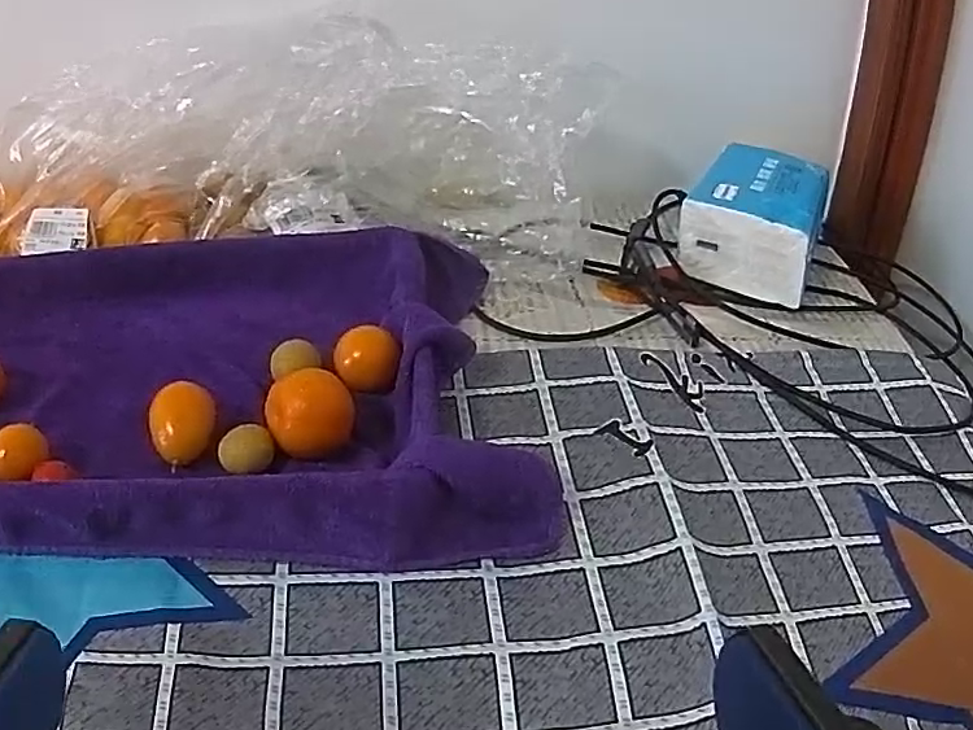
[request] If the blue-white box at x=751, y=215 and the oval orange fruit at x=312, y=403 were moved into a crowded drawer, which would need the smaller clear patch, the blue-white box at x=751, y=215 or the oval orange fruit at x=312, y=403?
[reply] The oval orange fruit
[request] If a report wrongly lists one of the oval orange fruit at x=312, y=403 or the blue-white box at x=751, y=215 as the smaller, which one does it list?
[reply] The blue-white box
